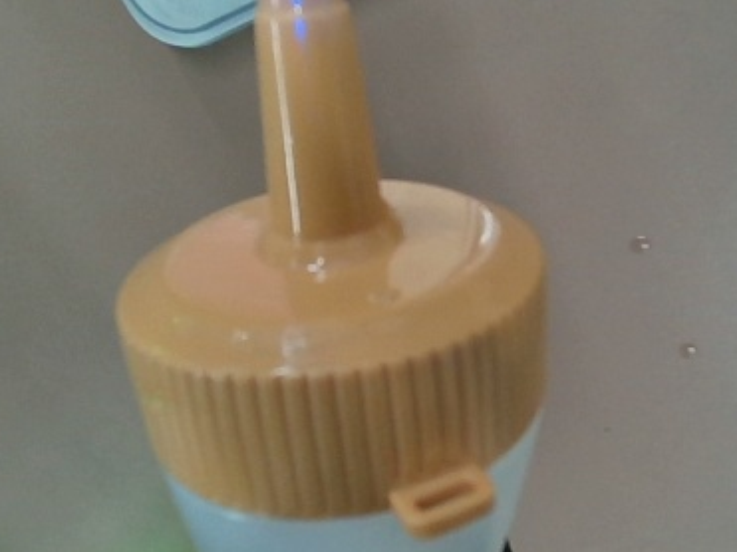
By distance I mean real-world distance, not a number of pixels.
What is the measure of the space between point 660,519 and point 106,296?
1.110 feet

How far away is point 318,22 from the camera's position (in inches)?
10.49

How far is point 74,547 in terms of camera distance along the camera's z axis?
52.7cm

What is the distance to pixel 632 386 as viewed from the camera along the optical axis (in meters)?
0.394

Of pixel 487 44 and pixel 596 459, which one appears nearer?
pixel 487 44

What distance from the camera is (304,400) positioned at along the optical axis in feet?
0.226

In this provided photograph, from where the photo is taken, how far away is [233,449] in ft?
0.239

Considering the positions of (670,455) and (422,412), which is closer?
(422,412)

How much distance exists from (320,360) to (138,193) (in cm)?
33.0

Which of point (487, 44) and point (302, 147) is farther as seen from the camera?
point (487, 44)

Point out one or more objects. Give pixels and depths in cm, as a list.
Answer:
- sauce bottle (336, 404): 6.9 cm
- nozzle (298, 68): 26.9 cm

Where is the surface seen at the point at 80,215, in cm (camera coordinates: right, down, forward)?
(-13.9, -2.9, 39.0)

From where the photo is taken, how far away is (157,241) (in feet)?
1.284

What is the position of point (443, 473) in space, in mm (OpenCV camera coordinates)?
(7, 19, 75)

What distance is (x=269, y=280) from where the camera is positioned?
0.288 feet

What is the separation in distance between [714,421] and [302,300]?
0.380 metres

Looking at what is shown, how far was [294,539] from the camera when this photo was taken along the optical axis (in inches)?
3.11
